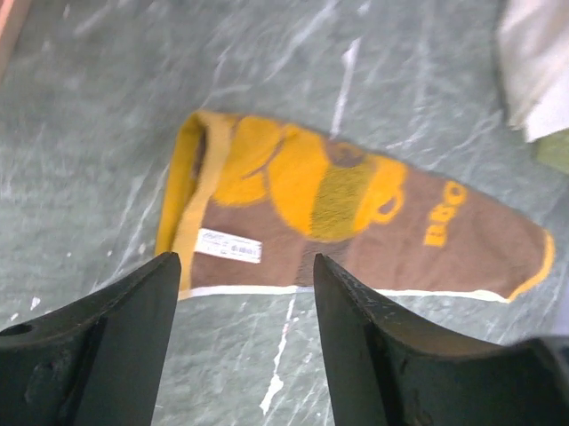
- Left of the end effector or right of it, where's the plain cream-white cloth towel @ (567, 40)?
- Right
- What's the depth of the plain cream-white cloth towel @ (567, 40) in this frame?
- Roughly 34.4 cm
